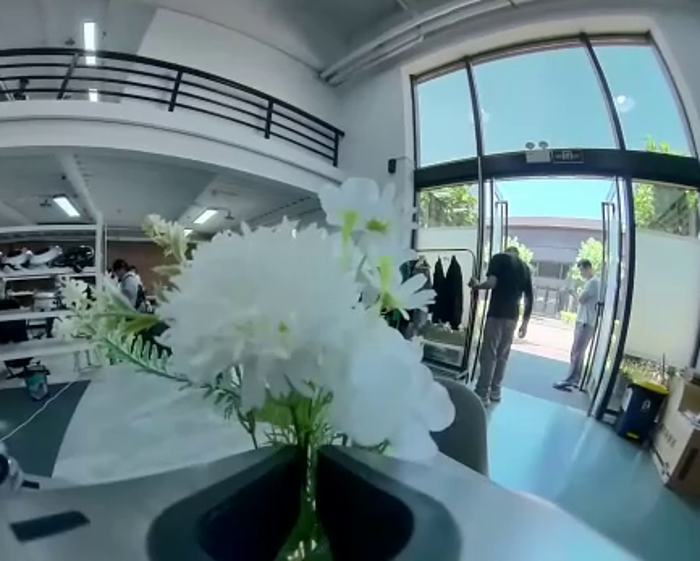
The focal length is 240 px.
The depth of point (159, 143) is 2.024 m.
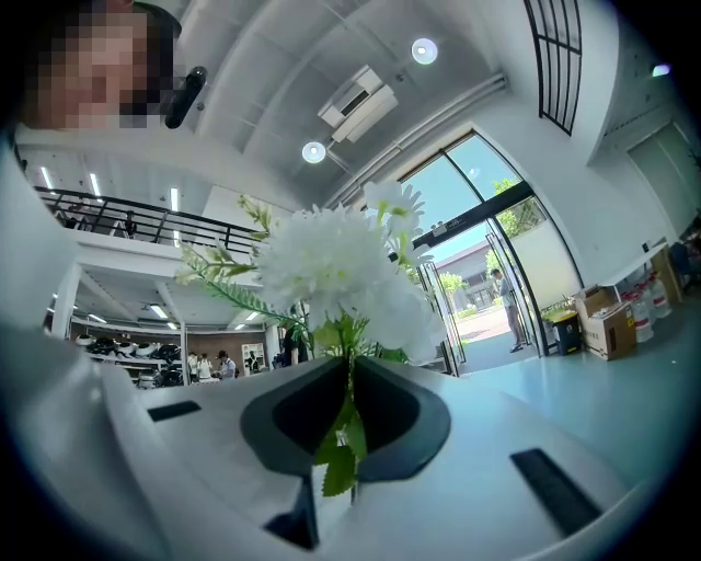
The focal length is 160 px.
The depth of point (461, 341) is 2.919 m.
